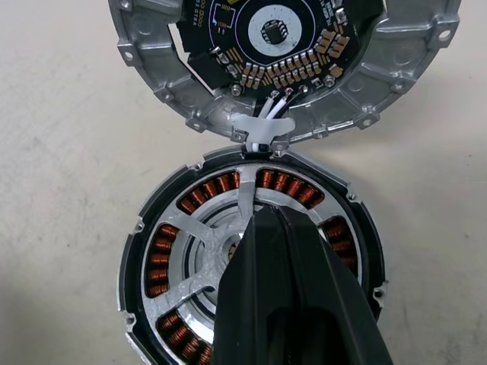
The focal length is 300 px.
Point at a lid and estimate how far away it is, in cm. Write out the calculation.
Location: (332, 61)
Endpoints: (139, 73), (421, 73)
Size in pixels = 421 - 139 = 282 px
Actual size: about 8.8 cm
Distance from the camera = focal length * actual size / size in pixels = 300 * 8.8 / 282 = 9.4 cm
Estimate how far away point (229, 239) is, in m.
0.11
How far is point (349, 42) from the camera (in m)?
0.09
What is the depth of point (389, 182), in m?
0.14
